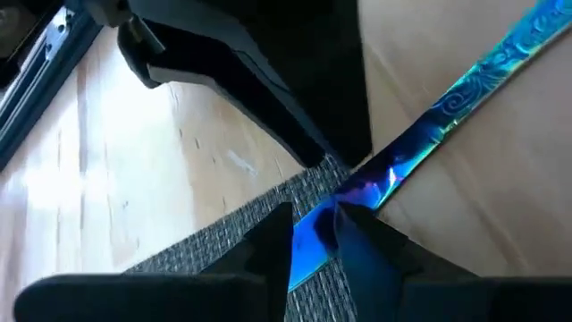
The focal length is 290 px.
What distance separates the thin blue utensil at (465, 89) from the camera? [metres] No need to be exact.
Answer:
roughly 0.09m
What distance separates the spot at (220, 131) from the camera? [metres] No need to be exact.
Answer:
roughly 0.16m
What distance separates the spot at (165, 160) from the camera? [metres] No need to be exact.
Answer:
roughly 0.19m
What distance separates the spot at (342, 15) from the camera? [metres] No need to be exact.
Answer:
roughly 0.08m
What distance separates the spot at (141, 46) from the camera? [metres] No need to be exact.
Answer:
roughly 0.14m
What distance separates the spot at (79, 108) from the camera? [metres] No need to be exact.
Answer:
roughly 0.29m
